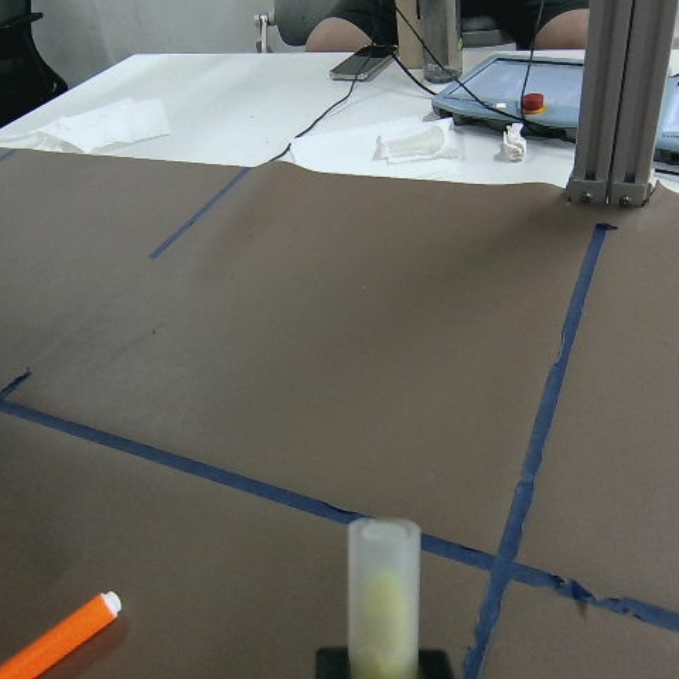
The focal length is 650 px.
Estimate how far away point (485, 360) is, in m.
0.47
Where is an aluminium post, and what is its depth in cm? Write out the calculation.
Location: (620, 101)
Endpoints: (581, 95), (661, 106)
Span in pixels = √((661 − 581)² + (106 − 95)²) = 81 px
Actual span ≈ 6.1 cm
Distance from the camera = focal length × actual span / span in pixels = 650 × 6.1 / 81 = 49.0 cm
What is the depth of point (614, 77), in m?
0.51
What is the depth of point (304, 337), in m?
0.52
